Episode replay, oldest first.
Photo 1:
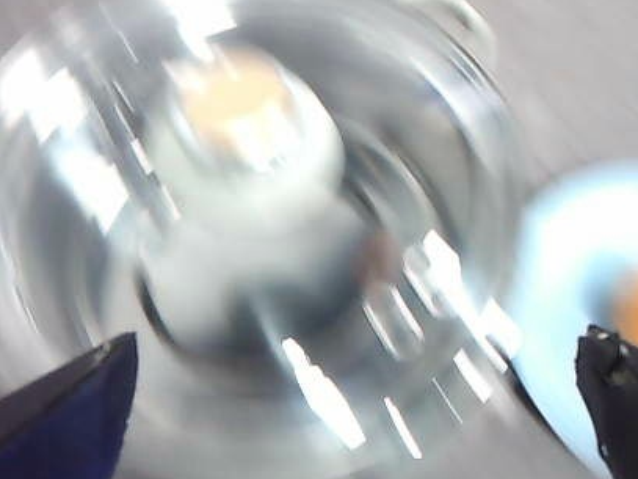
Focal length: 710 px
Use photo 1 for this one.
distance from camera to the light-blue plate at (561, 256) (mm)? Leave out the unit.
424
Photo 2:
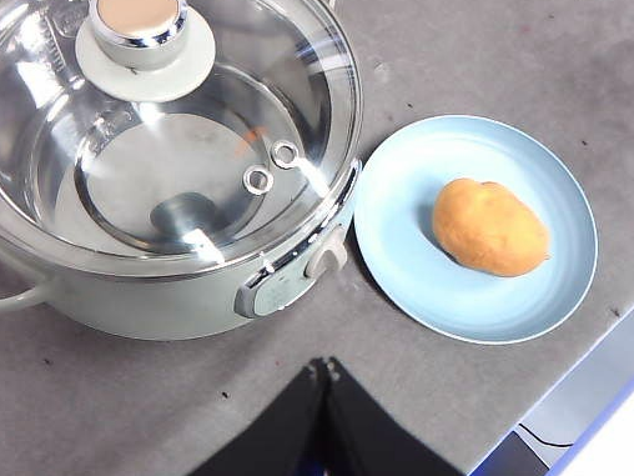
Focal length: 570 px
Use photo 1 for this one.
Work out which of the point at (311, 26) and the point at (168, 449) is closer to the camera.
point at (168, 449)
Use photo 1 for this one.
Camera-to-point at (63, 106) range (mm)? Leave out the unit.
334
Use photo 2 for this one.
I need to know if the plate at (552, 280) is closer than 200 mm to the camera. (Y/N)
N.
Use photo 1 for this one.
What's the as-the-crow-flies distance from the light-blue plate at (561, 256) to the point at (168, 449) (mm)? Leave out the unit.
263
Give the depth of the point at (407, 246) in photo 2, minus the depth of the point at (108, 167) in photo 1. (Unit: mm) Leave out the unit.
85
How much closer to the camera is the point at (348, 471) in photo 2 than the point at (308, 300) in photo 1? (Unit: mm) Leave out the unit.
300
